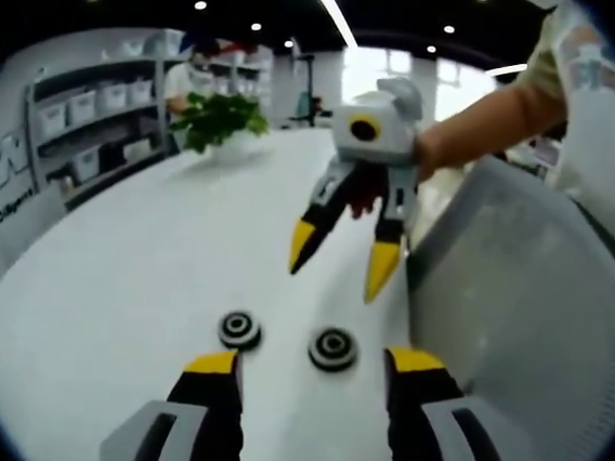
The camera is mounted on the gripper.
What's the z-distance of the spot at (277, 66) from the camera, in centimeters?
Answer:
The depth is 423.9 cm.
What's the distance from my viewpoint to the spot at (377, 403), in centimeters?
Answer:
About 14.7 cm from the camera.
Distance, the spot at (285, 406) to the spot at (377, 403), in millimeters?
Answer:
Around 78 mm, point to point.
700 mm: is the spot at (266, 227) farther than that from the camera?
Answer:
no
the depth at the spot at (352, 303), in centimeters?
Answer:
About 24.9 cm from the camera.
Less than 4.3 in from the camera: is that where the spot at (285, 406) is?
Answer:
no
